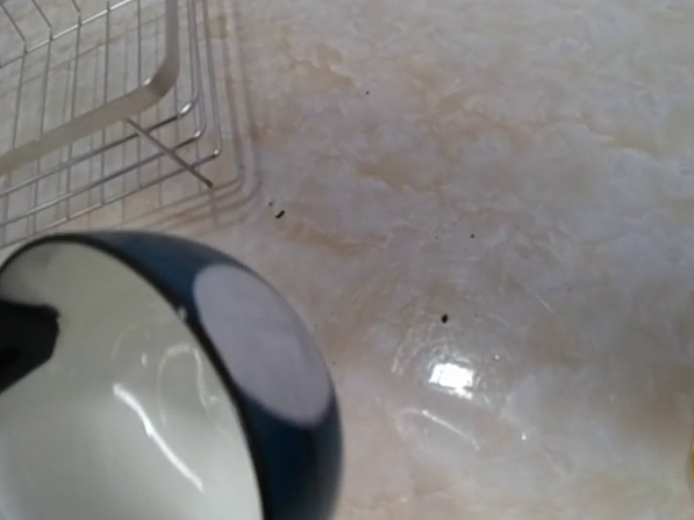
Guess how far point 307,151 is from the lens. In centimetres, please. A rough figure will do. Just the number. 37
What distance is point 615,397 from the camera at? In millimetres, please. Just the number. 263
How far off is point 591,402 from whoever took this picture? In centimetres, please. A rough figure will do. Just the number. 27
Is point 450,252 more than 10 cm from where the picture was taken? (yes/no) yes
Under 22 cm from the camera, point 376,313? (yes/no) no
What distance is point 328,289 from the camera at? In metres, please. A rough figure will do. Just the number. 0.33
